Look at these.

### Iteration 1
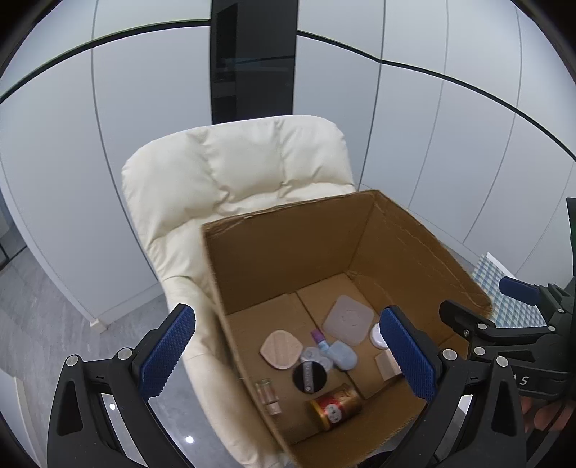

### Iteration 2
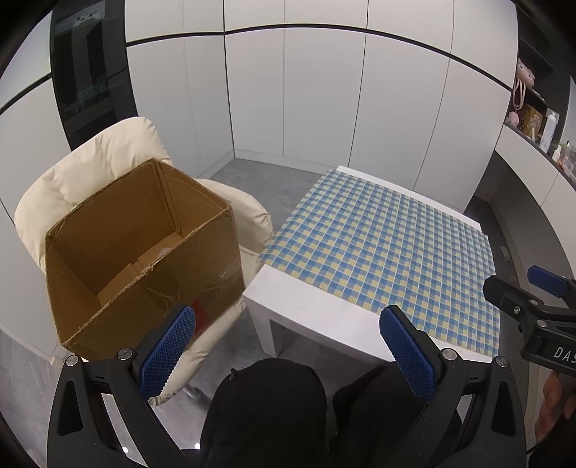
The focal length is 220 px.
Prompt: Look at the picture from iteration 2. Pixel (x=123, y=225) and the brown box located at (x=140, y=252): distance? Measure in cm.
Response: around 9.8cm

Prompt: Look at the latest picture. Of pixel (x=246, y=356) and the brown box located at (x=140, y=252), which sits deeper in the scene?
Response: pixel (x=246, y=356)

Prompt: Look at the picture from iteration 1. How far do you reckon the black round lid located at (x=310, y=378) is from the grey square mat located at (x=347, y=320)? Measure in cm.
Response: around 12.9cm

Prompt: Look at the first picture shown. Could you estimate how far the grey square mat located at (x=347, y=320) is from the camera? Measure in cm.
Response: around 37.4cm

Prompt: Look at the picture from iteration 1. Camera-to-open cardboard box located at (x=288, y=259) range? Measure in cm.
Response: around 36.5cm

